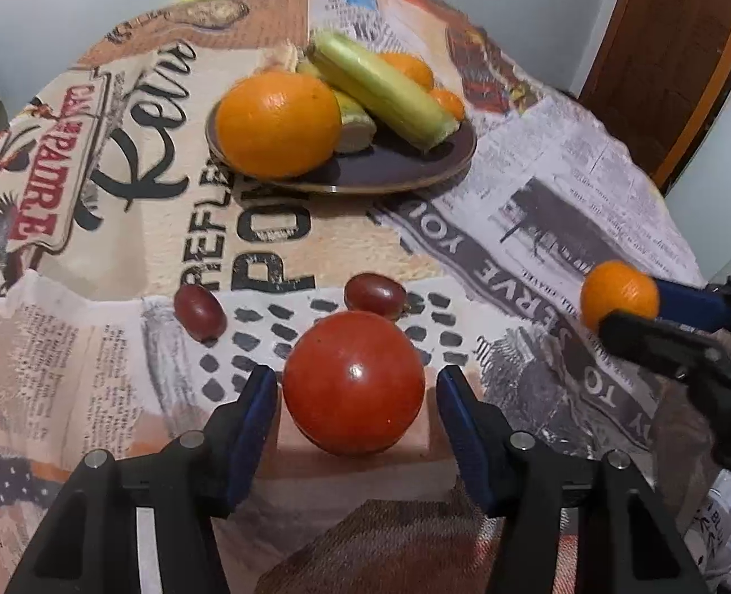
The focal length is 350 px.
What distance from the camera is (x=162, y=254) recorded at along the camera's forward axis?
16.0 cm

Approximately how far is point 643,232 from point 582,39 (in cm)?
210.2

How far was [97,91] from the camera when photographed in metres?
0.24

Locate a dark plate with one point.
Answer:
[397, 169]

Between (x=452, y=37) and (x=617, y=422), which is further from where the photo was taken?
(x=452, y=37)

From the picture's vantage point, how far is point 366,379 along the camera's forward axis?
9.9 centimetres

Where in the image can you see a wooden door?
(684, 33)

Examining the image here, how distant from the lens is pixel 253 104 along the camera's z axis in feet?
0.46

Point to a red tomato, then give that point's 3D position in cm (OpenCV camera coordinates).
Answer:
(354, 383), at (-0.3, 2.5, 9.9)

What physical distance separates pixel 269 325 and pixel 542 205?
0.20 metres

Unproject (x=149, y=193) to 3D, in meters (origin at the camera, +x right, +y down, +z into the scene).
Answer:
(-0.133, -0.063, 0.178)

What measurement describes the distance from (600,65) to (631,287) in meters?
2.23

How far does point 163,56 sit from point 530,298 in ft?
1.34

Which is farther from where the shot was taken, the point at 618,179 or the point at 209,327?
the point at 618,179

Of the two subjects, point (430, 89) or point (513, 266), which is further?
point (430, 89)

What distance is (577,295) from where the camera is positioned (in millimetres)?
175

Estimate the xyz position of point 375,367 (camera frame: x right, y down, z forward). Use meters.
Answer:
(0.003, 0.021, 0.101)

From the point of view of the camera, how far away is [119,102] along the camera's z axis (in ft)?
0.77

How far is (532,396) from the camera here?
13.7 cm

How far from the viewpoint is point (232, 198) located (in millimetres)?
186
